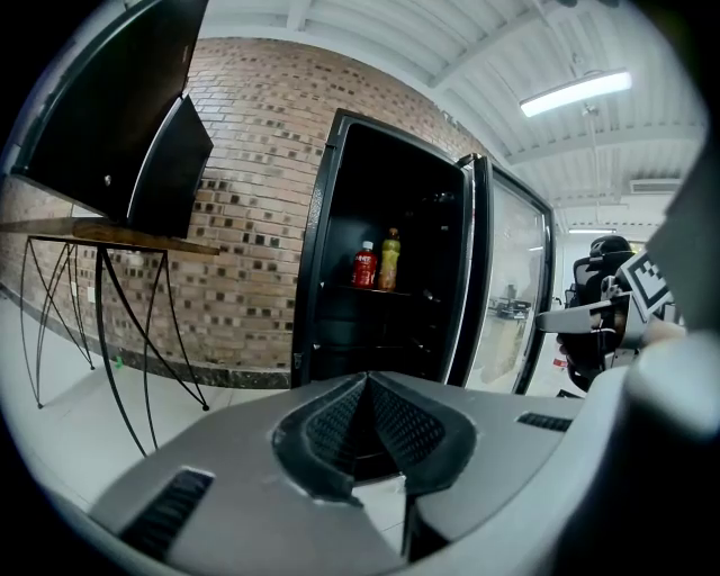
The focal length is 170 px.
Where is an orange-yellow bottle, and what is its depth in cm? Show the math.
Pixel: (389, 260)
Opposite edges: (386, 291), (393, 227)
Apparent size = √((393 − 386)² + (291 − 227)²) = 64 px
Real size ≈ 22.8 cm
Depth = focal length × real size ÷ apparent size = 170 × 22.8 ÷ 64 = 60.6 cm
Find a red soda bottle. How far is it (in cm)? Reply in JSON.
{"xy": [366, 264], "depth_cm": 49.9}
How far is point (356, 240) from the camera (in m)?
0.626
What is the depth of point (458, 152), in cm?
125.4
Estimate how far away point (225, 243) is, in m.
0.702
